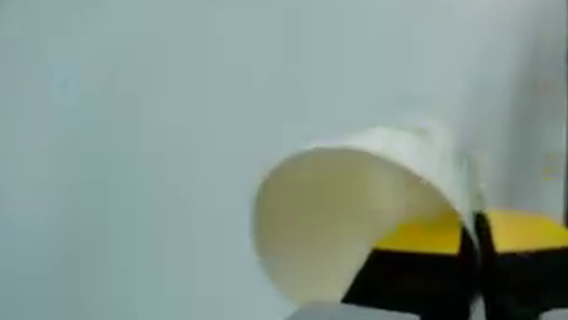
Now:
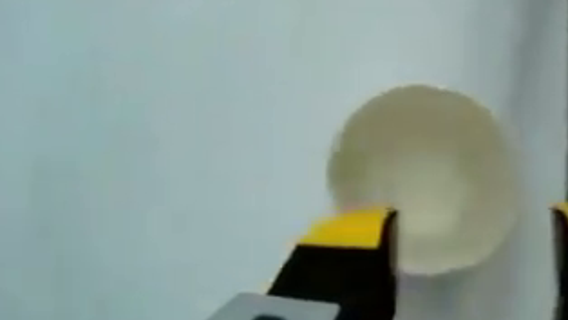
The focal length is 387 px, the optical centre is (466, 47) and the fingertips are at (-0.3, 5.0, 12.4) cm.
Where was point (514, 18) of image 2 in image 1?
[514, 110]
